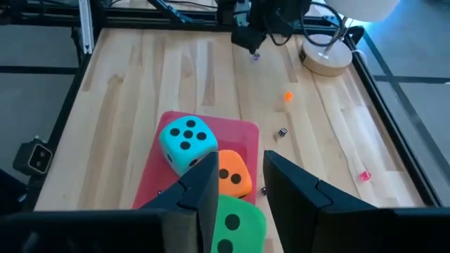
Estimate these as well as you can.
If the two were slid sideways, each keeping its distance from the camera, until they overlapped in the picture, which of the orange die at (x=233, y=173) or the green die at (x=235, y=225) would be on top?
The green die
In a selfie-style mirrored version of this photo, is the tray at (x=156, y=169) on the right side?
Yes
